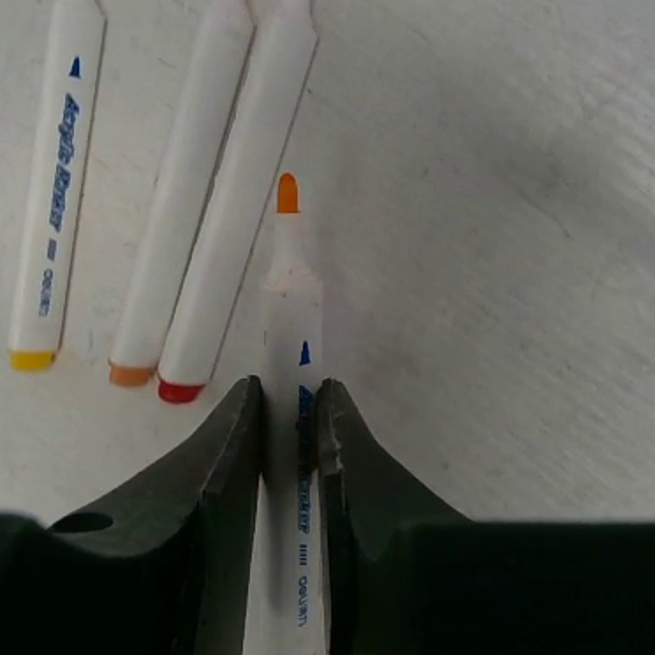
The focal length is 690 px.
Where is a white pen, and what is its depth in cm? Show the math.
Pixel: (76, 20)
Edge pixels: (36, 141), (86, 148)
Apparent size = √((86 - 36)² + (148 - 141)²) = 50 px
Actual size ≈ 1.2 cm
Depth = focal length · actual size / apparent size = 690 · 1.2 / 50 = 16.6 cm
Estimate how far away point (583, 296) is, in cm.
14.6
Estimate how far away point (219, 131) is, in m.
0.157
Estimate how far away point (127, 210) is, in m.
0.175
